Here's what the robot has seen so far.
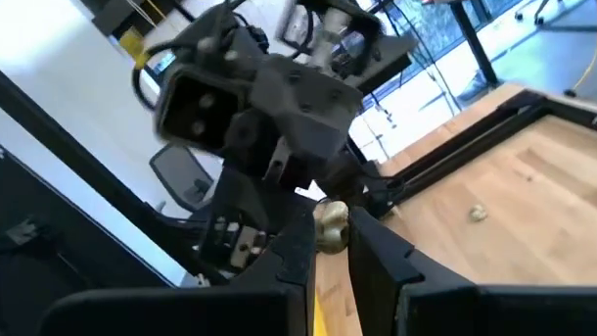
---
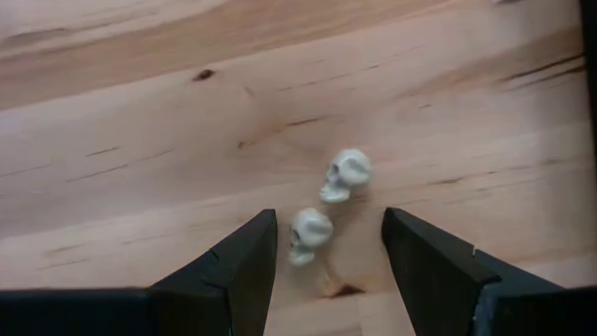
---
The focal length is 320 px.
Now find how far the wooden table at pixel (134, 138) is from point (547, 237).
~14 cm

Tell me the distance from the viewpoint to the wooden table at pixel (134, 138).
~11 cm

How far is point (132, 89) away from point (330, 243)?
~8 cm

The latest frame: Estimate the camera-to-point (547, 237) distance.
~10 cm

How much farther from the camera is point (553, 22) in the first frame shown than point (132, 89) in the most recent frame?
238 cm

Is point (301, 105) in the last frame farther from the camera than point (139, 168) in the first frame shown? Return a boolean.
false

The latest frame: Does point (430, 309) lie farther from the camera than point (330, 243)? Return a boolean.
false

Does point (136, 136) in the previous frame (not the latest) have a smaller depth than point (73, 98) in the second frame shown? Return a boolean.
false

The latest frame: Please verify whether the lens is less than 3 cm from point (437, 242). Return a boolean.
false

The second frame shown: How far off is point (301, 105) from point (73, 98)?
~8 cm

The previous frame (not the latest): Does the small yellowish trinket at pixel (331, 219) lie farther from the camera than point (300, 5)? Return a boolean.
false

